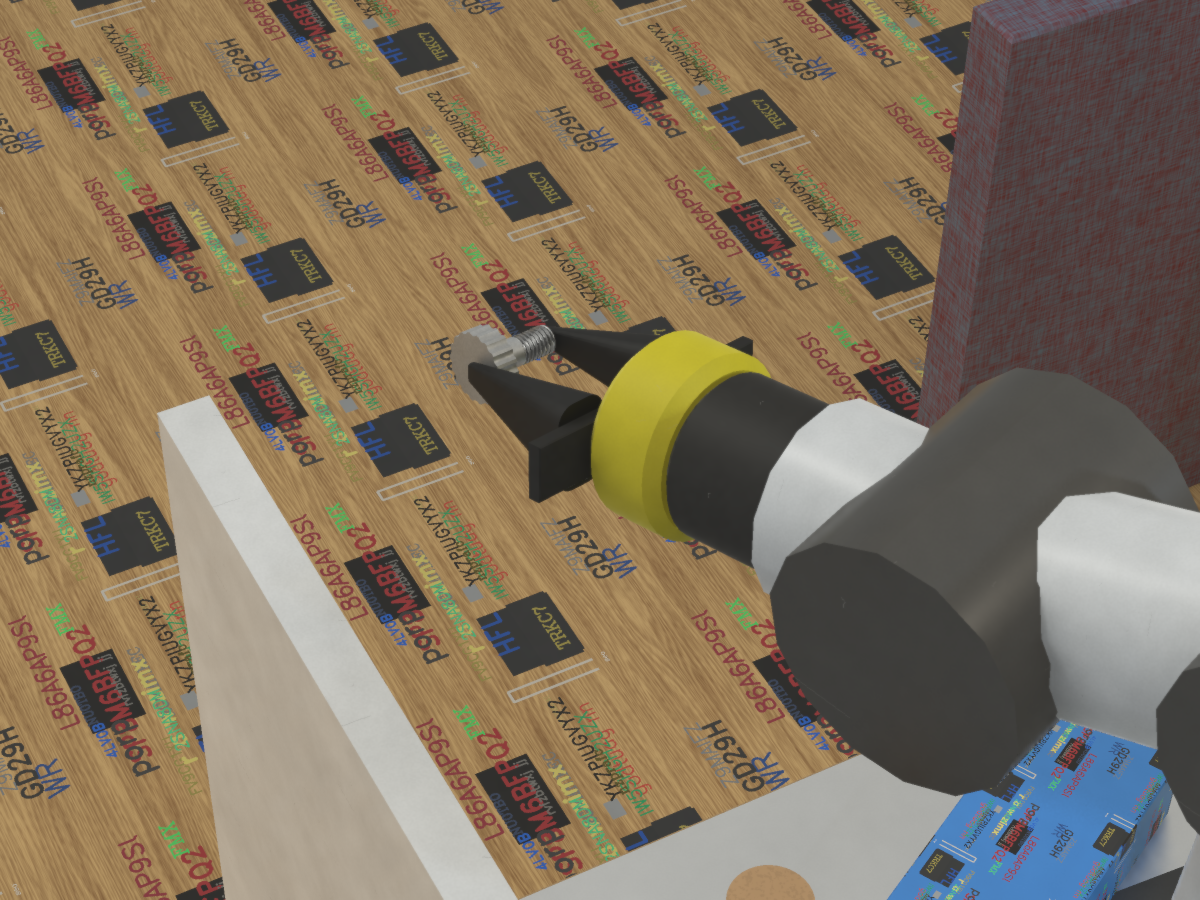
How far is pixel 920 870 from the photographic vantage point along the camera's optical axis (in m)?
1.244

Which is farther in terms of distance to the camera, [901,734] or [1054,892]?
[1054,892]

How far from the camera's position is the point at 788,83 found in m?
3.197

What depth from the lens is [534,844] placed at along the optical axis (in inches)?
95.56

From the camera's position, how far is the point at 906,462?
2.934 feet

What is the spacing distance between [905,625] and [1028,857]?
0.425 meters

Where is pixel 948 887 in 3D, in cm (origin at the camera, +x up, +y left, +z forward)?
(-19.7, -15.7, 123.8)

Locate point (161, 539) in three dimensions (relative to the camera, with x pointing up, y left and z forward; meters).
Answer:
(-0.087, 0.427, 2.677)

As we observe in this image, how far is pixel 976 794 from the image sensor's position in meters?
1.275

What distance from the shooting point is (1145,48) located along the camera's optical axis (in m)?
2.257

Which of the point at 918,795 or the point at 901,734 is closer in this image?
the point at 901,734

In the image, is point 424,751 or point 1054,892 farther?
point 1054,892

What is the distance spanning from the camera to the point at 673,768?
248.9 cm

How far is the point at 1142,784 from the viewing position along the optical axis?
1.280m

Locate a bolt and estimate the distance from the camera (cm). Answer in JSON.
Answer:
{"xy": [497, 351], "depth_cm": 101.8}

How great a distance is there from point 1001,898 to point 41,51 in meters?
2.254

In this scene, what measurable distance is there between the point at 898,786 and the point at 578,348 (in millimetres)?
388

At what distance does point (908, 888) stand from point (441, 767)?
4.211ft
